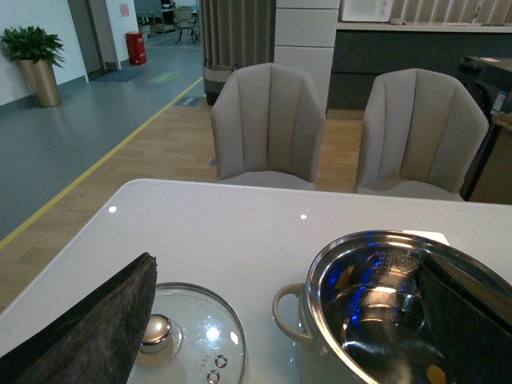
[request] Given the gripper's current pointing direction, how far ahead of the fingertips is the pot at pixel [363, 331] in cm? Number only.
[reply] 19.8
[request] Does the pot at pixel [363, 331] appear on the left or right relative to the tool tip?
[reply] right
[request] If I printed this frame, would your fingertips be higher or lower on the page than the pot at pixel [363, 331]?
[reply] higher
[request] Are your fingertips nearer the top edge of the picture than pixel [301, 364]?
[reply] yes
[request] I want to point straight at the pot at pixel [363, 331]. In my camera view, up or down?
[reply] down
